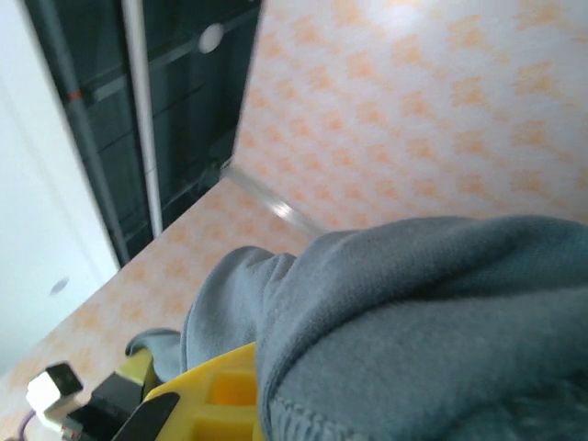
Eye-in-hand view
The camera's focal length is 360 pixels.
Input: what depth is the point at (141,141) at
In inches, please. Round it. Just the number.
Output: 97
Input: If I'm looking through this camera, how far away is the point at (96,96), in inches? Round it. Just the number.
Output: 83
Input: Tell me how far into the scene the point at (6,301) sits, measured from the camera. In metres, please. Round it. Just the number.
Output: 2.25
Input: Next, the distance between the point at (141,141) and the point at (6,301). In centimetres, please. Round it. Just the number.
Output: 132
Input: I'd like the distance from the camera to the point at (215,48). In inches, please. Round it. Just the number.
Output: 123
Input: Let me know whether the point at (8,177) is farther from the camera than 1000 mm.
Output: yes
